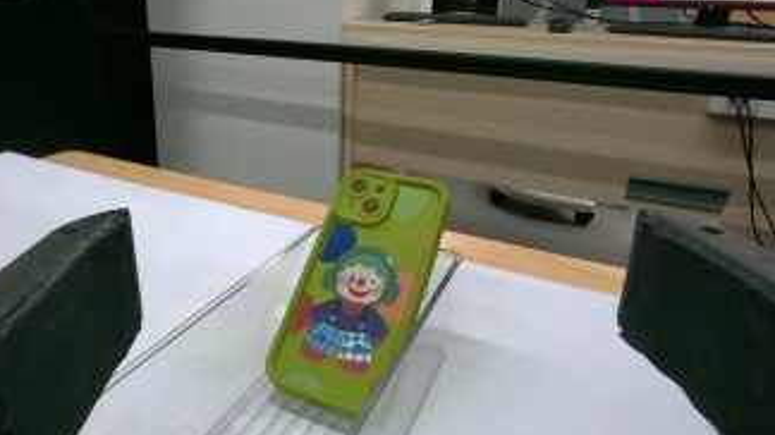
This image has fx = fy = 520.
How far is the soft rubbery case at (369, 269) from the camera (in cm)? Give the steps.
Actual span: about 14.9 cm
Edges: (314, 400), (408, 178)
Span in the image = sqrt((408 - 314)^2 + (400 - 178)^2) = 241 px
Distance from the camera = focal length * actual span / span in the image = 520 * 14.9 / 241 = 32.1 cm
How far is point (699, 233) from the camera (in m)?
0.079
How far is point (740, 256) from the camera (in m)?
0.072
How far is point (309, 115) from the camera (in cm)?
167.2
